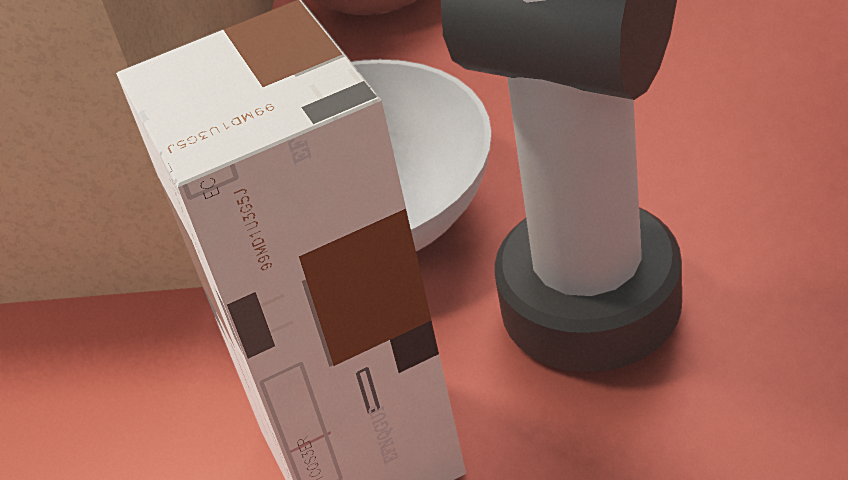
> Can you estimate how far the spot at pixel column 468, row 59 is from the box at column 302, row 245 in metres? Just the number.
0.107
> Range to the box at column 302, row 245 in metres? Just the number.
0.421
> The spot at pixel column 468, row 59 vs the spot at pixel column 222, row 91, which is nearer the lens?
spot at pixel column 222, row 91
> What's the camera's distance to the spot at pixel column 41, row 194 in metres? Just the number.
0.606
